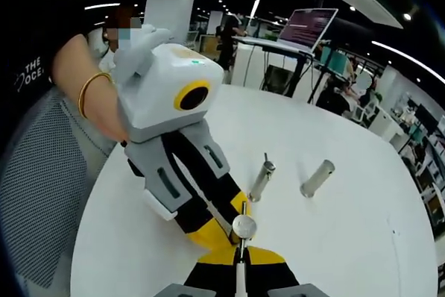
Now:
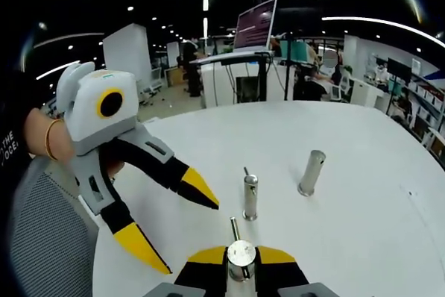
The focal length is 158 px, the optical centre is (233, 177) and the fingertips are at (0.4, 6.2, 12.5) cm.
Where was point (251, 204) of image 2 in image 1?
[259, 187]
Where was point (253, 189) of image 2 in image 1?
[269, 174]
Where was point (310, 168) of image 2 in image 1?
[318, 174]
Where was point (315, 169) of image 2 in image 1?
[322, 176]
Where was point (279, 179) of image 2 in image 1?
[287, 173]
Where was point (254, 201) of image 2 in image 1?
[263, 185]
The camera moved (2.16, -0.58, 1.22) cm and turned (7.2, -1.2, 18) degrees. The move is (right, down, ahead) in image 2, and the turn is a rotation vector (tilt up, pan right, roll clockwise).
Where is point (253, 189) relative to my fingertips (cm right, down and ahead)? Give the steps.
In image 1: (269, 174)
Lens distortion: small
With the camera's turn undone = (269, 174) rotated by (-7.2, 1.2, -18) degrees = (273, 182)
Parallax in x = 273 - 253 = 20 px
Pixels from centre = 273 - 233 = 40 px
Depth = (focal length * move right - pixels from centre * move ahead) / parallax = (158 * 2.16 - 40 * 1.22) / 20 = (341.28 - 48.8) / 20 = 292.48 / 20 = 14.6 cm
Right of the camera = (x - centre x) * depth / focal length = (253 - 233) * 14.6 / 158 = 1.8 cm
Down from the camera = (y - centre y) * depth / focal length = (189 - 177) * 14.6 / 158 = 1.1 cm
Offset = (right, down, depth) - fingertips = (1.8, 1.1, 14.6) - (0.4, 6.2, 12.5) = (1.4, -5.1, 2.1) cm
Between the fingers? no
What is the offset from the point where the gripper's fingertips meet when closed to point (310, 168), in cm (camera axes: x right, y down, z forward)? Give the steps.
In image 1: (318, 174)
Lens distortion: too large to triangulate
Estimated depth ≈ 17.9 cm
Right of the camera ≈ 9.5 cm
Down from the camera ≈ -1.1 cm
Offset = (right, down, depth) - fingertips = (9.5, -1.1, 17.9) - (0.4, 6.2, 12.5) = (9.1, -7.3, 5.4) cm
Between the fingers? no
